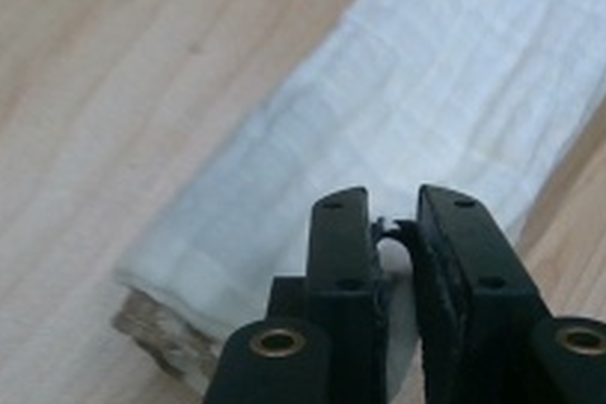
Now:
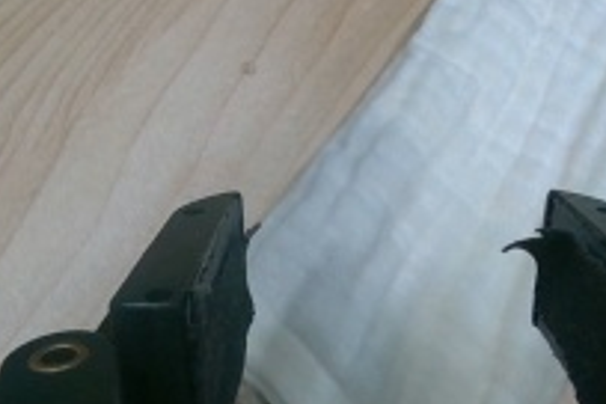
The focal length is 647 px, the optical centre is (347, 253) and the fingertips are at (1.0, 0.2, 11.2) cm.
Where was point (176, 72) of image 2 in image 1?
[126, 48]
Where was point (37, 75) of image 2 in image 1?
out of view
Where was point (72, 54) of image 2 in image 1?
[25, 26]
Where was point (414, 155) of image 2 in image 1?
[329, 116]
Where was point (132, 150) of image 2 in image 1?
[79, 117]
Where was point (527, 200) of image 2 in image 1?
[428, 172]
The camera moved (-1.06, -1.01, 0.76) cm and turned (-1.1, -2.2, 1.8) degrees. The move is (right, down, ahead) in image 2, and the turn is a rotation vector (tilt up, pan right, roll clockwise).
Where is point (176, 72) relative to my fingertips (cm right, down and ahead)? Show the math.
Same point in image 1: (126, 48)
Lens distortion: small
Corrected for the turn = (126, 48) rotated by (1.1, 2.2, -1.8) degrees = (146, 44)
Shift in x = 146 - 176 = -30 px
Pixels from centre = 146 - 347 = -201 px
Depth = (focal length * move right - pixels from centre * move ahead) / shift = (647 * (-1.06) - (-201) * 0.76) / (-30) = (-685.82 - (-152.76)) / (-30) = -533.06 / (-30) = 17.8 cm
Right of the camera = (x - centre x) * depth / focal length = (176 - 347) * 17.8 / 647 = -4.7 cm
Down from the camera = (y - centre y) * depth / focal length = (72 - 253) * 17.8 / 647 = -5.0 cm
Offset = (right, down, depth) - fingertips = (-4.7, -5.0, 17.8) - (1.0, 0.2, 11.2) = (-5.7, -5.2, 6.6) cm
Between the fingers? no
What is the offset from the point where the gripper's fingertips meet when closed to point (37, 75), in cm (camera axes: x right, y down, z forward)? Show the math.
Same point in image 1: out of view, so can't triangulate
Depth by eye: about 16.6 cm
Right of the camera = (x - centre x) * depth / focal length = (37 - 347) * 16.6 / 647 = -8.0 cm
Down from the camera = (y - centre y) * depth / focal length = (75 - 253) * 16.6 / 647 = -4.6 cm
Offset = (right, down, depth) - fingertips = (-8.0, -4.6, 16.6) - (1.0, 0.2, 11.2) = (-9.0, -4.8, 5.4) cm
Between the fingers? no
